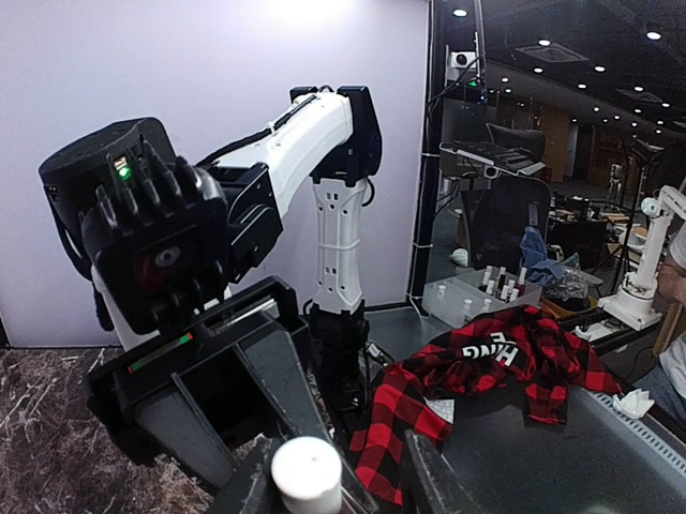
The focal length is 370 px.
<question>does the spot at (435, 378) sit further than 25 cm away from the lens
True or false?</question>
<answer>True</answer>
<question>What is the depth value of the spot at (492, 263), in cm? Digits only.</question>
<answer>150.0</answer>
<question>What's the camera depth reading for the spot at (322, 66), in cm? Digits only.</question>
<answer>63.2</answer>
